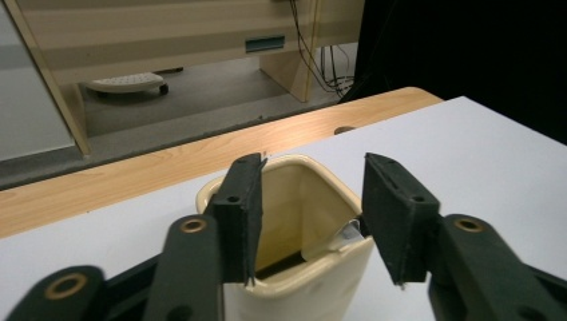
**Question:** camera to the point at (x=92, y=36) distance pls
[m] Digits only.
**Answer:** 1.068

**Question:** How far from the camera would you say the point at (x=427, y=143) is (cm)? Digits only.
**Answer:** 39.9

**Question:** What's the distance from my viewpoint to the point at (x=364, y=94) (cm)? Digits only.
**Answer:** 143.7

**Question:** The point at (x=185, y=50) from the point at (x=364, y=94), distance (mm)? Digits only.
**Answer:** 863

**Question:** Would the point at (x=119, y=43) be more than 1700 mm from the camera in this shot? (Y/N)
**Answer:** N

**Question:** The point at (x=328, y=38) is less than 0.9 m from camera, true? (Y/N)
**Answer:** N

